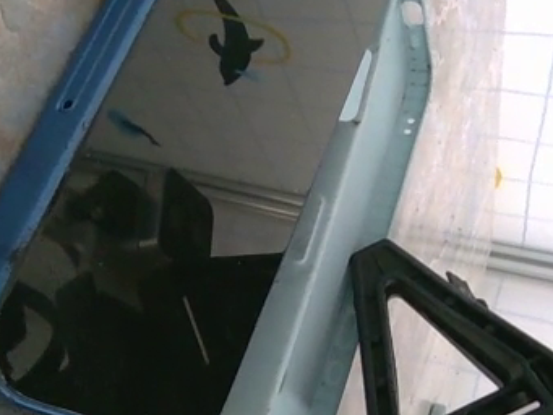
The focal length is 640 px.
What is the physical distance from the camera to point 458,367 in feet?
2.220

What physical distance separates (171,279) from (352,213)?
11.4 centimetres

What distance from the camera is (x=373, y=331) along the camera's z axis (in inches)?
7.86

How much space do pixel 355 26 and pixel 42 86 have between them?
0.090 meters

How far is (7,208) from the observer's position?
7.3cm

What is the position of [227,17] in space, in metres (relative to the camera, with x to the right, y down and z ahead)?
(-0.008, -0.030, 0.102)

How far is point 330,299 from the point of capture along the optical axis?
0.201 metres

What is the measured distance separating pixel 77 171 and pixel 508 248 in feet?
2.673

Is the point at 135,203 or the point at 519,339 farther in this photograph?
the point at 519,339

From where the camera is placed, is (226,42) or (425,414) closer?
(226,42)

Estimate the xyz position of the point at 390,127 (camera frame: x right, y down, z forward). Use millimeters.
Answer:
(40, -28, 229)

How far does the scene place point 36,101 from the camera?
7.8 cm

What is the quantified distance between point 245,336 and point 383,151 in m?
0.115

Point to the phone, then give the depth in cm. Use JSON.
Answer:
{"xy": [216, 179], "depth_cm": 10.9}

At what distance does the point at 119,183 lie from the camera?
85mm

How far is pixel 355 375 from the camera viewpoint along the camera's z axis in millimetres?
259

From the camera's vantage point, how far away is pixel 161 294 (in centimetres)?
10.0
